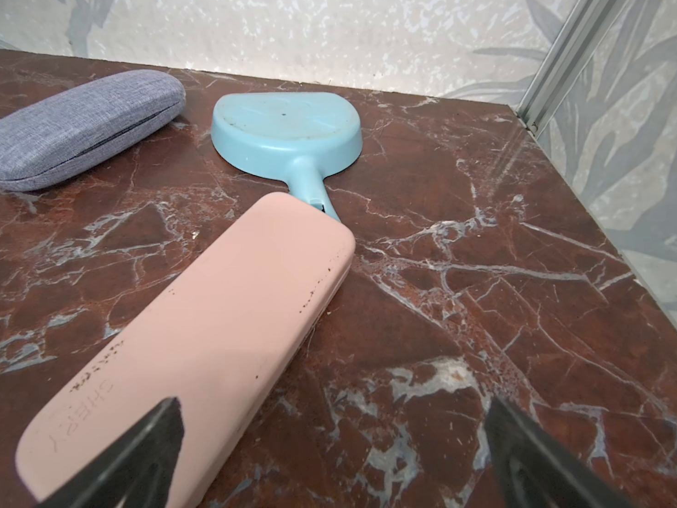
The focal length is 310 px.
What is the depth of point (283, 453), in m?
0.147
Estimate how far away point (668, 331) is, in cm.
21.9
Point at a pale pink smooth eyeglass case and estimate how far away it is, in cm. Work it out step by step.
Location: (209, 344)
Endpoints: (141, 312), (249, 421)
Size in pixels = √((249 - 141)² + (421 - 312)²) = 153 px
Physical size ≈ 6.9 cm
Depth = focal length · physical size / size in pixels = 310 · 6.9 / 153 = 14.0 cm
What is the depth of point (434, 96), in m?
0.439
